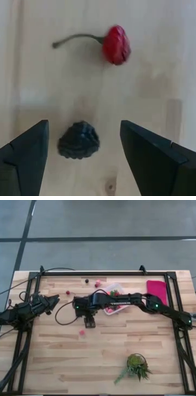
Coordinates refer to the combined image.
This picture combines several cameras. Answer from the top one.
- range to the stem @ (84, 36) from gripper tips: 0.063 meters
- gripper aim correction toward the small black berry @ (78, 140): Left by 0.007 meters, down by 0.006 meters
